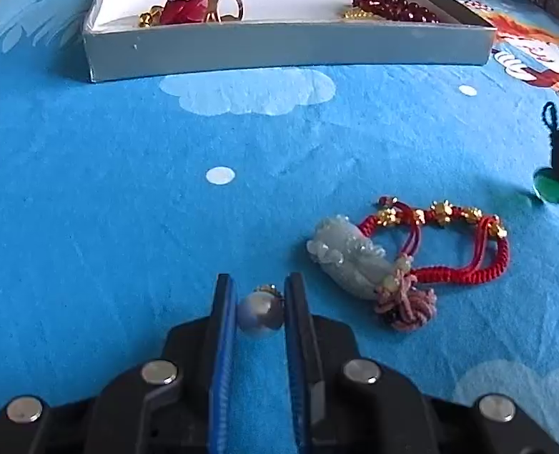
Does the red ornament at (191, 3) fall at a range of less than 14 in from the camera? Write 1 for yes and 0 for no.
1
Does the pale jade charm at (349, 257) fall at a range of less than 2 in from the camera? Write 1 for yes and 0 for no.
0
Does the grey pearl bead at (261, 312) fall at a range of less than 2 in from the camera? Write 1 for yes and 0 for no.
0
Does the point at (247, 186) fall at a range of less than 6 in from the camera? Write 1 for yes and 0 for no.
0
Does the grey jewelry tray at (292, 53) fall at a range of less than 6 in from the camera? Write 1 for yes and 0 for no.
0
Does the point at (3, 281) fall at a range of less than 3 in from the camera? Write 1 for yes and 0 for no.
0
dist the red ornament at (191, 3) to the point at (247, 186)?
6.8 in
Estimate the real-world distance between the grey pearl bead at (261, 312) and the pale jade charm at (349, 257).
1.9 in
